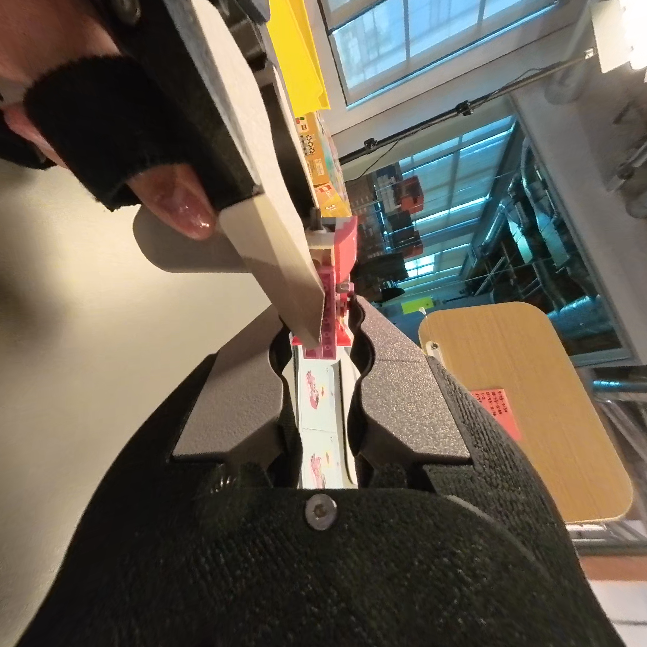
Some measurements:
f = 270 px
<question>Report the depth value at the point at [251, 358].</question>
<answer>Measured from the camera, the point at [251, 358] is 93 mm away.</answer>
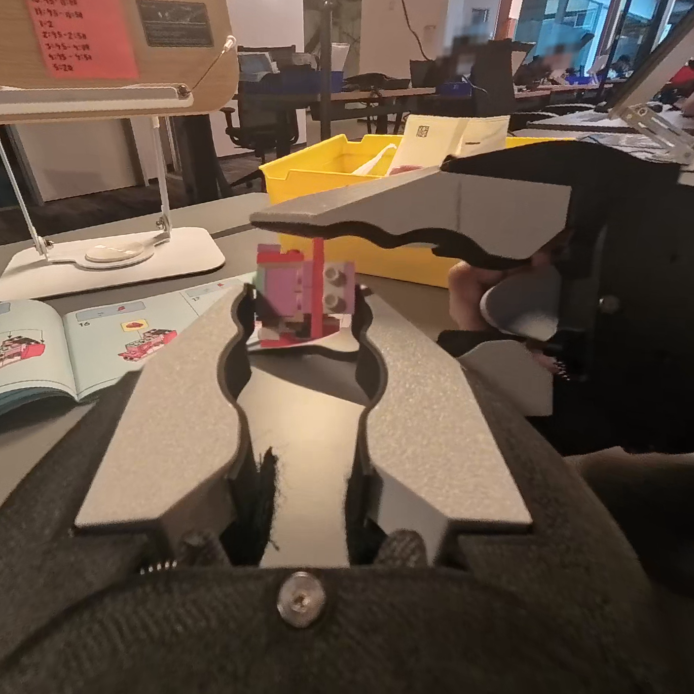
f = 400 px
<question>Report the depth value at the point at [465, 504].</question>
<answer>Measured from the camera, the point at [465, 504] is 69 mm away.</answer>
